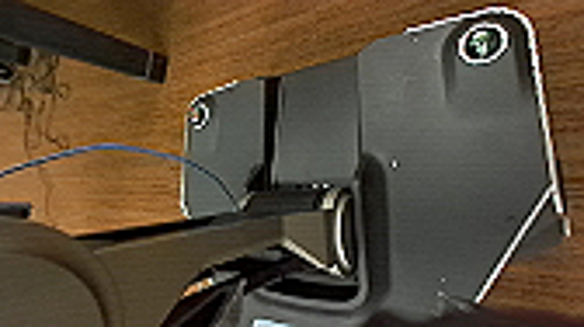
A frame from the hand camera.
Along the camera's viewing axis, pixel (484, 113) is 0.41 meters out.
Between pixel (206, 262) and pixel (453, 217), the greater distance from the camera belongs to pixel (453, 217).
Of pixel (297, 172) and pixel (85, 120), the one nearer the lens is pixel (297, 172).
